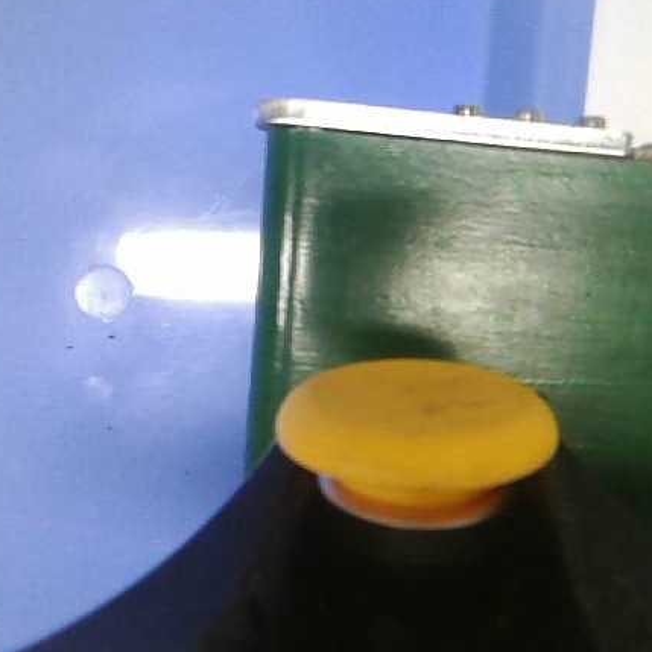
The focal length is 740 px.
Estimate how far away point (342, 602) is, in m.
0.105
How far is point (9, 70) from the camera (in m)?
0.218
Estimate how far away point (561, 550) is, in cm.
9.2
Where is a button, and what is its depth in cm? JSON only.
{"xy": [414, 443], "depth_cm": 10.4}
